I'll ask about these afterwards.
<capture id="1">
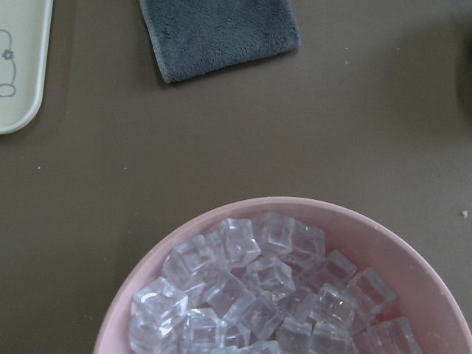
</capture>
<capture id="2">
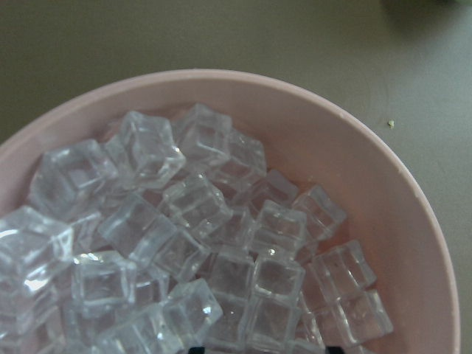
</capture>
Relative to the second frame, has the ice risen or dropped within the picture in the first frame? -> dropped
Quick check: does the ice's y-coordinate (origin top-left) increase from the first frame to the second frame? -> no
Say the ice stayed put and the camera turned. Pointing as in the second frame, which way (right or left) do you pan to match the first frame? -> left
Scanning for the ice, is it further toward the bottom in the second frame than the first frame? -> no
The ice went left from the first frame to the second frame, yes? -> yes
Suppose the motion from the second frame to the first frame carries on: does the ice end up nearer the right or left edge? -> right
